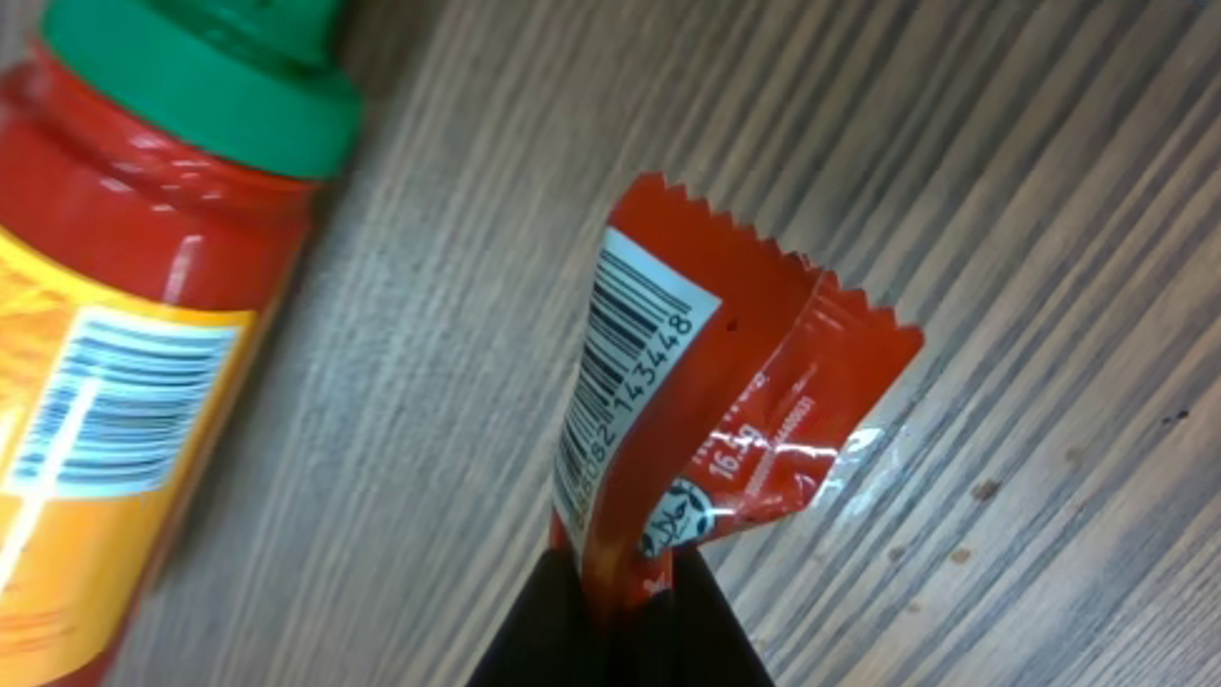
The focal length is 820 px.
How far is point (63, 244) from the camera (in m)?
0.10
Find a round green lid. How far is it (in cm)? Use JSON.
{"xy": [196, 28], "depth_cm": 10.1}
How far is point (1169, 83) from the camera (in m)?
0.14
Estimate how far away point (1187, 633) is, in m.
0.19
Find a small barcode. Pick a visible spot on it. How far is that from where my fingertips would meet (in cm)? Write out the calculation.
Where the fingertips would meet: at (614, 590), depth ≈ 9.5 cm
Small barcode: at (139, 367), depth ≈ 11.0 cm
Ahead = object depth − fingertip depth = 11.0 − 9.5 = 1.5 cm
Right of the fingertips ≈ -6.5 cm
Down from the fingertips ≈ -2.5 cm
Total distance = √(ahead² + right² + down²) = √(1.5² + (-6.5)² + (-2.5)²) = 7.1 cm
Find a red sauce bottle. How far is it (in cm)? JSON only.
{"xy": [38, 352], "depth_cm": 10.3}
